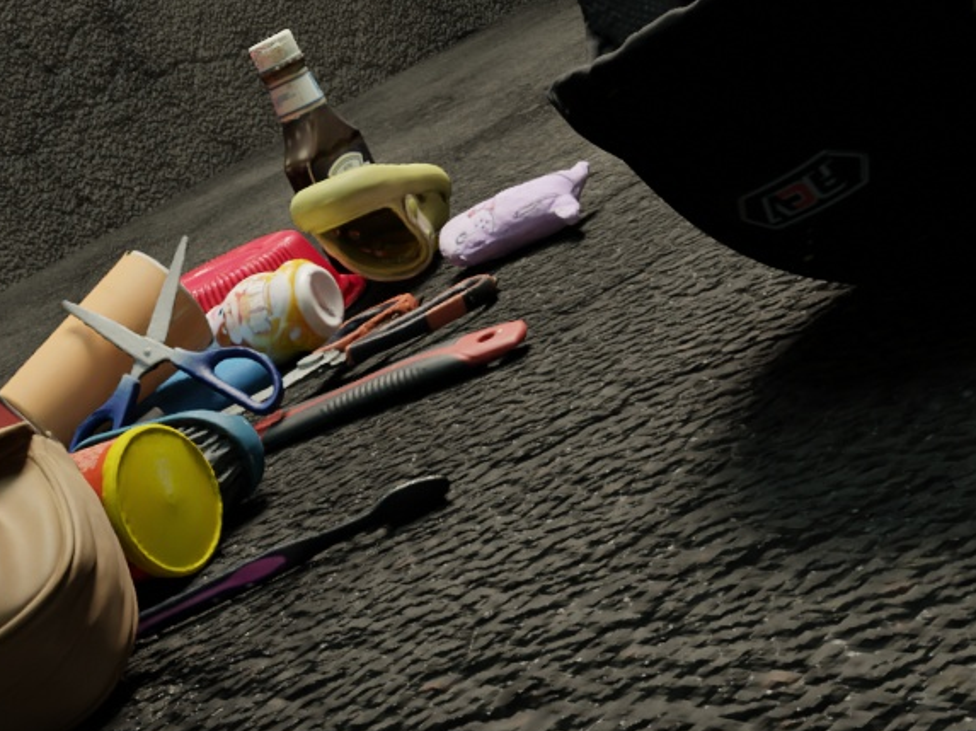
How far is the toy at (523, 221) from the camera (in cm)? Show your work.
Edge pixels: (438, 241), (589, 174)
True size across the line of sight ≈ 10.9 cm
Size in the image = √((589 - 438)² + (241 - 174)²) = 165 px
Focal length ≈ 1560 px
Depth = focal length · true size / size in the image = 1560 · 10.9 / 165 = 103.1 cm
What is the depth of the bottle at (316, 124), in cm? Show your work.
Edge pixels: (273, 34), (333, 175)
True size across the line of sight ≈ 12.0 cm
Size in the image = √((333 - 273)² + (175 - 34)²) = 153 px
Depth = focal length · true size / size in the image = 1560 · 12.0 / 153 = 122.4 cm
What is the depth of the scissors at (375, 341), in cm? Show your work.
Edge pixels: (280, 378), (495, 276)
True size across the line of sight ≈ 14.3 cm
Size in the image = √((495 - 280)² + (378 - 276)²) = 238 px
Depth = focal length · true size / size in the image = 1560 · 14.3 / 238 = 93.7 cm
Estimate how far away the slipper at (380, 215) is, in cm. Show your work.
Edge pixels: (290, 214), (450, 214)
True size across the line of sight ≈ 11.6 cm
Size in the image = 450 - 290 = 160 px
Depth = focal length · true size / size in the image = 1560 · 11.6 / 160 = 113.1 cm
